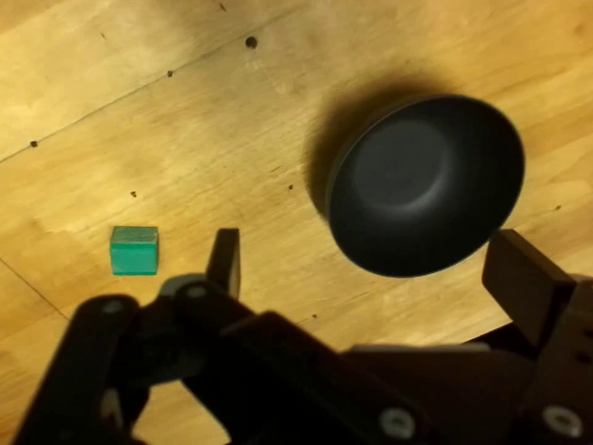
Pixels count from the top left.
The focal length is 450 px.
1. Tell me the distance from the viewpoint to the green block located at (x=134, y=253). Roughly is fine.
about 16 in
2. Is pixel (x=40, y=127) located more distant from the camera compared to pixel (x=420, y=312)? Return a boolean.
false
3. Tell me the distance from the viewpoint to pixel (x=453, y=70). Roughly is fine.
about 16 in
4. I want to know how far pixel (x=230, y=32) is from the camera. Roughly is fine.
about 14 in
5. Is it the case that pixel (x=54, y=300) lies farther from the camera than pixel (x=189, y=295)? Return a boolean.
true
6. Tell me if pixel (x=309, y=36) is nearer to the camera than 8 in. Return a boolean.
false
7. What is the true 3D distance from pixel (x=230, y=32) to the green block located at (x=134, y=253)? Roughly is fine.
about 8 in
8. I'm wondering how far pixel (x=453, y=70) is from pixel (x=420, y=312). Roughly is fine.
about 11 in
